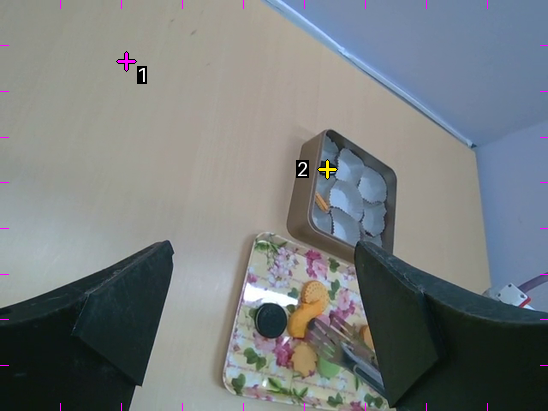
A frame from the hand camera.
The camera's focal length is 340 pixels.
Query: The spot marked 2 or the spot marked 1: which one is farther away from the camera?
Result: spot marked 2
